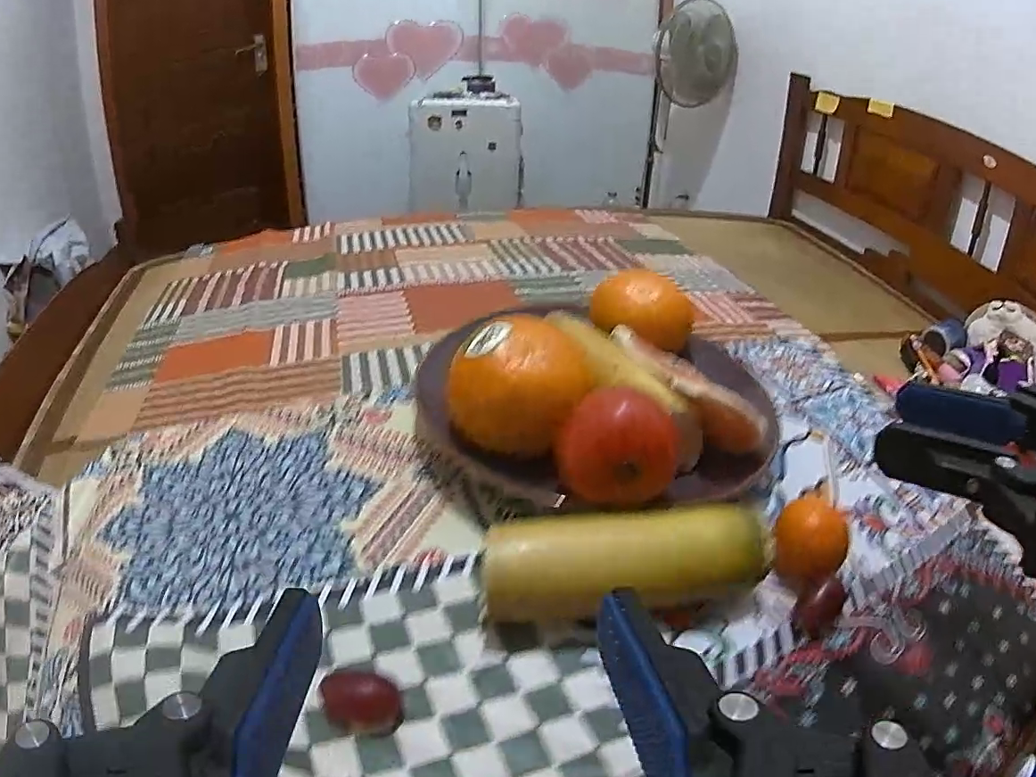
1. After rotating the photo 90 degrees clockwise, is the red grape seen at (x=823, y=602) higher or lower than the loose yellow banana? Return JSON.
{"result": "lower"}
2. Explaining to a person looking back at the camera: is the red tomato seen at (x=618, y=446) on their right or left relative to the red grape seen at (x=823, y=602)? Return JSON.
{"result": "right"}
3. Moving sideways at a steady speed, the brown plate seen at (x=725, y=477) would exit the picture slowest by heading which way, right or left? Return JSON.
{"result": "left"}
